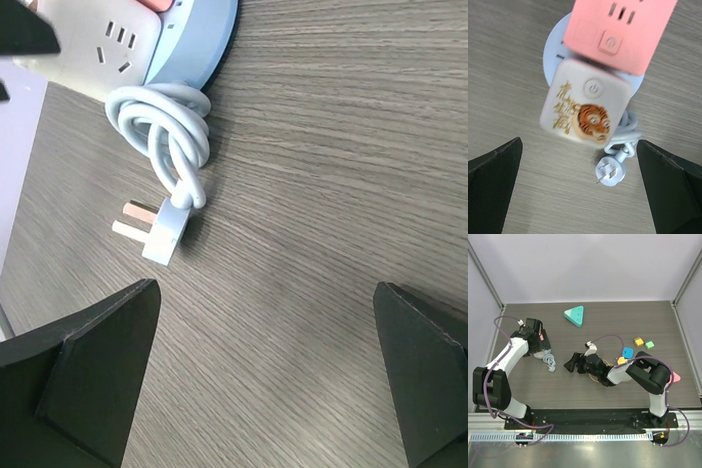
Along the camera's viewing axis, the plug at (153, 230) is 8 inches out.
